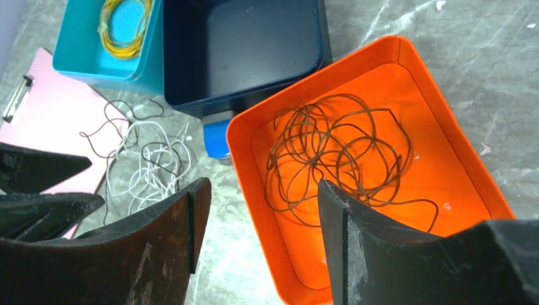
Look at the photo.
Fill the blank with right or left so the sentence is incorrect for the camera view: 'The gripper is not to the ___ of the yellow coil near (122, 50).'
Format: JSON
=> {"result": "right"}
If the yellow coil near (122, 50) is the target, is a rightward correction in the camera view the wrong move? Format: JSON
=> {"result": "yes"}
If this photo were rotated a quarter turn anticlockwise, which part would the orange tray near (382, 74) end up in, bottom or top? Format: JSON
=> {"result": "top"}
